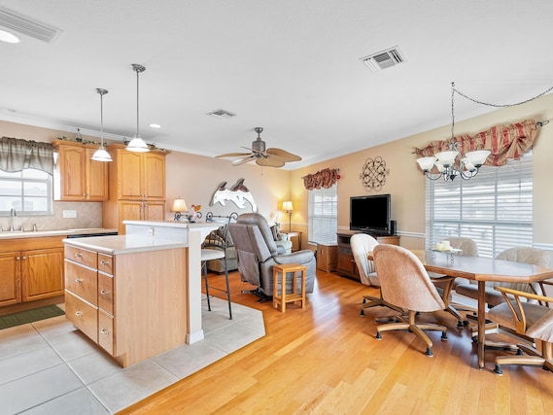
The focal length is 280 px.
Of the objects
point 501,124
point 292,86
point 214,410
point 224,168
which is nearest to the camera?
point 214,410

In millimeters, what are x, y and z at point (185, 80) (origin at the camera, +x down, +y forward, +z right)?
(-1322, 2920, -947)

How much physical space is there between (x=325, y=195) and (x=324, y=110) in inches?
126

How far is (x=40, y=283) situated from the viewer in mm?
3538

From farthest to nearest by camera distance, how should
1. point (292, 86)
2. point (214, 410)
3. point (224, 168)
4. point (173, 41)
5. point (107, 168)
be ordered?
1. point (224, 168)
2. point (107, 168)
3. point (292, 86)
4. point (173, 41)
5. point (214, 410)

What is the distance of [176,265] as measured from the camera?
2.51 m

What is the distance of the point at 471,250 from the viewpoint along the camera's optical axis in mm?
3317

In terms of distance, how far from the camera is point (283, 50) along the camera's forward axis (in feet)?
7.80

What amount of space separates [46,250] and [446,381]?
4.53 metres

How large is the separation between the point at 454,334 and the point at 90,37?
4.22m

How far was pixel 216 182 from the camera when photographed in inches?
252

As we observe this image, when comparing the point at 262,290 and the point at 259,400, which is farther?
the point at 262,290

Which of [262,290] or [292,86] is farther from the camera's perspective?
[262,290]

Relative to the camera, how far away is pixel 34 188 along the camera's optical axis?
162 inches

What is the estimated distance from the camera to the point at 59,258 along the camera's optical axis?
3.71 m

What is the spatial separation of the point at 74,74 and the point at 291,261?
314cm

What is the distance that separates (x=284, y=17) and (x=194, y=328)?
2.69 meters

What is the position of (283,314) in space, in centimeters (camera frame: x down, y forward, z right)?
(128, 337, 8)

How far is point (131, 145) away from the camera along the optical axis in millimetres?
2814

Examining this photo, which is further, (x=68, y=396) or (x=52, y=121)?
(x=52, y=121)

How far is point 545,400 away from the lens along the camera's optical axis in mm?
1843

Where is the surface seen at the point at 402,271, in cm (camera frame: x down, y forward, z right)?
(57, 251, 113)

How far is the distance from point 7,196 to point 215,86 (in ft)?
11.1
